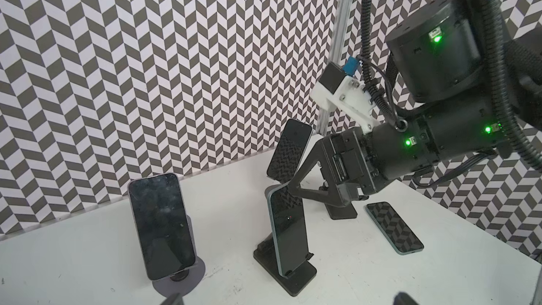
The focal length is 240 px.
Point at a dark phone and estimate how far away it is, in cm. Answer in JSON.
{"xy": [287, 219], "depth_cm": 41.4}
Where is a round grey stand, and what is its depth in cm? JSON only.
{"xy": [178, 283], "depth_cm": 42.8}
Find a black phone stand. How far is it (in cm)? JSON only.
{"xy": [302, 274], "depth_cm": 45.9}
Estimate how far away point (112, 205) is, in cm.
55.5
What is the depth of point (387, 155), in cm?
24.9
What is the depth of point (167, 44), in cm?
52.5
